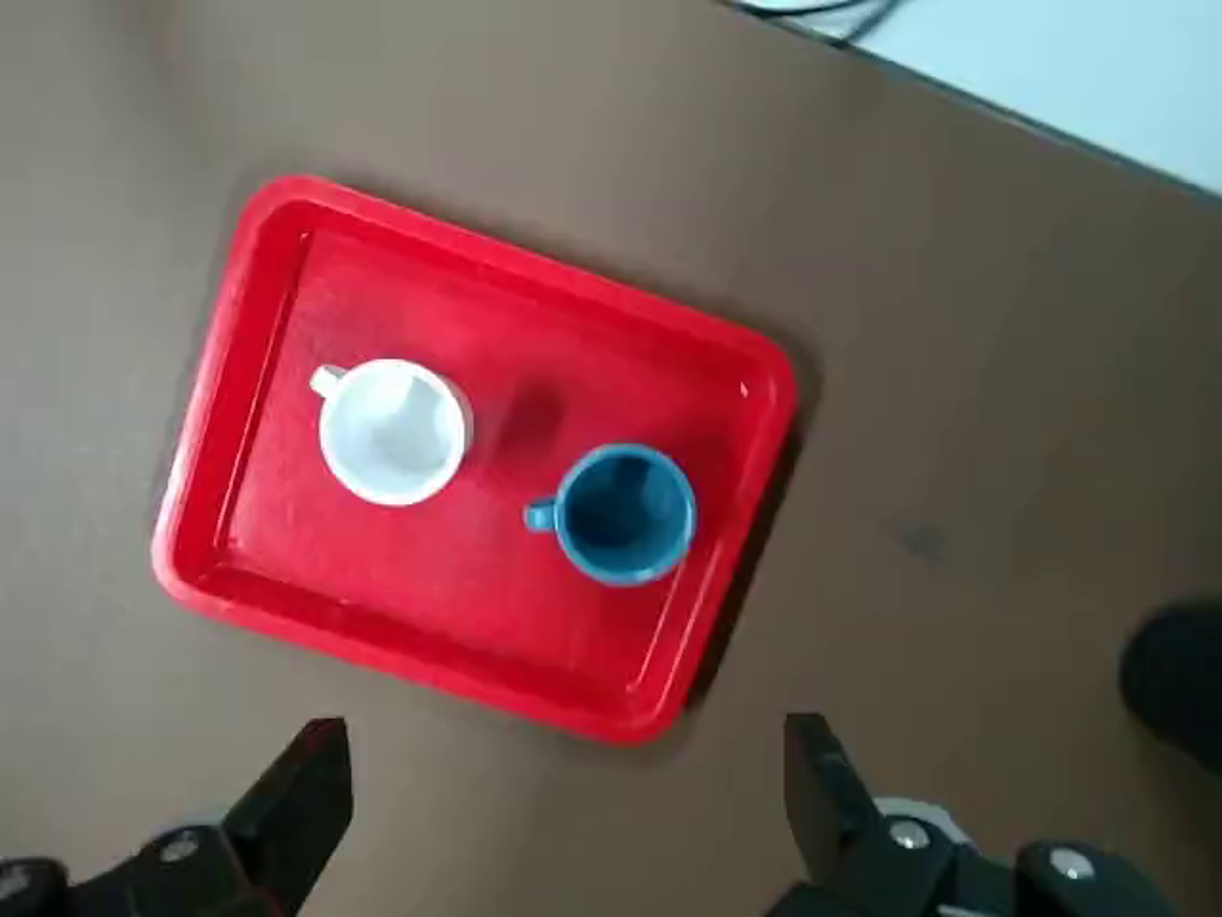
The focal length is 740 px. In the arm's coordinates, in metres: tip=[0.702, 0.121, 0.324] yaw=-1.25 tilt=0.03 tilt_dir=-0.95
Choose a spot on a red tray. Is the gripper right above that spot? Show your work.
Red tray: pixel (440, 593)
Spot straight below the gripper: (587, 497)
Gap right in the image ~ -0.095 m
Gap up in the image ~ -0.062 m
Image right, in the arm's axes = (cos(yaw), sin(yaw)) = (cos(-1.25), sin(-1.25)) = (0.315, -0.949)
Image up, in the arm's axes = (-sin(yaw), cos(yaw)) = (0.949, 0.315)
Move = gap right * image right + gap up * image up = -0.095 * (0.315, -0.949) + (-0.062) * (0.949, 0.315) = (-0.089, 0.071) m
New position = tip + move = (0.702, 0.121) + (-0.089, 0.071) = (0.613, 0.192) m
Length of the move = sqrt((-0.089)**2 + 0.071**2) = 0.114 m
Lined up (within 0.02 m)? 0.114 >= 0.02, so no
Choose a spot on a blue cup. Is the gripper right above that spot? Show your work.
Blue cup: pixel (621, 511)
Spot straight below the gripper: (587, 497)
Gap right in the image ~ 0.020 m
Gap up in the image ~ -0.009 m
Image right, in the arm's axes = (cos(yaw), sin(yaw)) = (cos(-1.25), sin(-1.25)) = (0.315, -0.949)
Image up, in the arm's axes = (-sin(yaw), cos(yaw)) = (0.949, 0.315)
Move = gap right * image right + gap up * image up = 0.020 * (0.315, -0.949) + (-0.009) * (0.949, 0.315) = (-0.002, -0.022) m
New position = tip + move = (0.702, 0.121) + (-0.002, -0.022) = (0.700, 0.099) m
Length of the move = sqrt((-0.002)**2 + (-0.022)**2) = 0.022 m
Lined up (within 0.02 m)? 0.022 >= 0.02, so no
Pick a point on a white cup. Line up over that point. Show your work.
White cup: pixel (396, 421)
Spot straight below the gripper: (587, 497)
Gap right in the image ~ -0.115 m
Gap up in the image ~ 0.049 m
Image right, in the arm's axes = (cos(yaw), sin(yaw)) = (cos(-1.25), sin(-1.25)) = (0.315, -0.949)
Image up, in the arm's axes = (-sin(yaw), cos(yaw)) = (0.949, 0.315)
Move = gap right * image right + gap up * image up = -0.115 * (0.315, -0.949) + 0.049 * (0.949, 0.315) = (0.010, 0.125) m
New position = tip + move = (0.702, 0.121) + (0.010, 0.125) = (0.712, 0.246) m
Length of the move = sqrt(0.010**2 + 0.125**2) = 0.125 m
Lined up before the move (within 0.02 m)? 0.125 >= 0.02, so no
